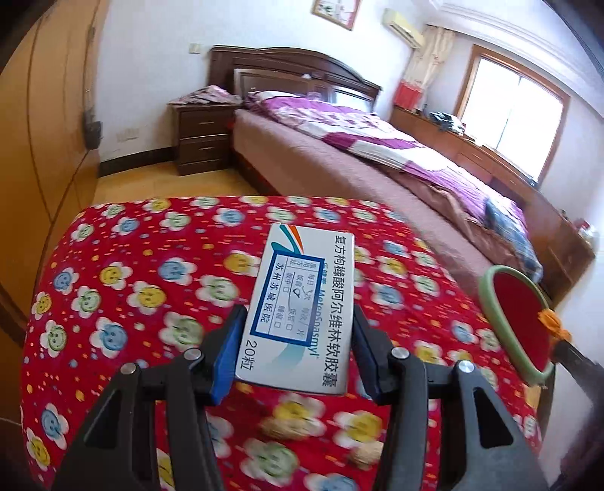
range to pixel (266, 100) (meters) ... 1.34
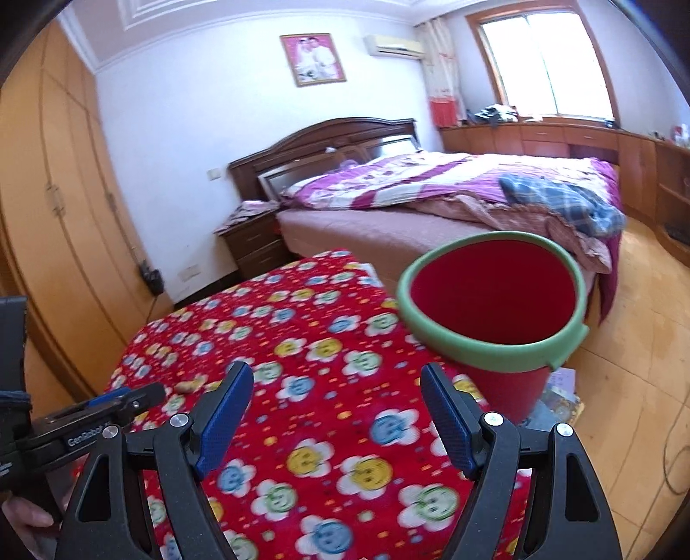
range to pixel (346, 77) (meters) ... 2.04
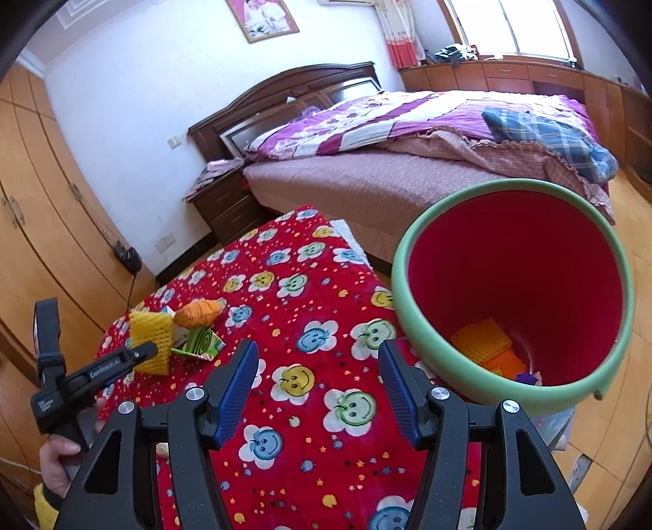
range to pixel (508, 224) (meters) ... 0.23
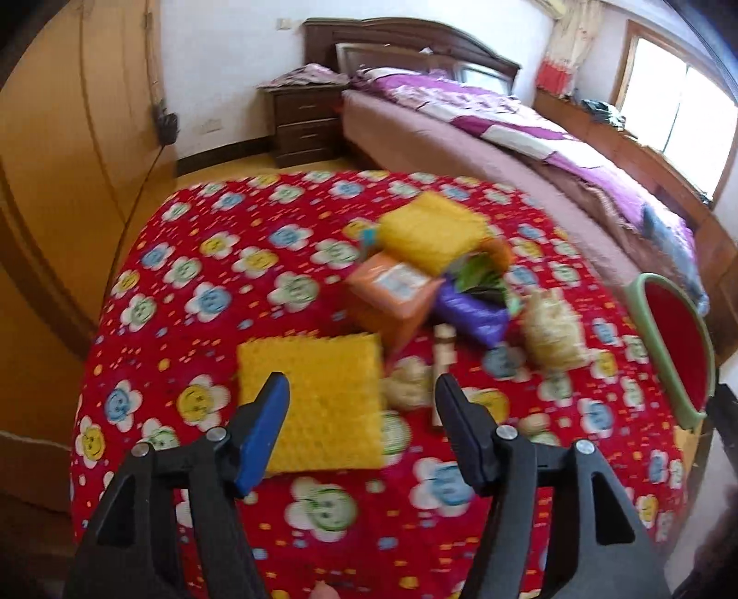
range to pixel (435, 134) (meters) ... 0.90
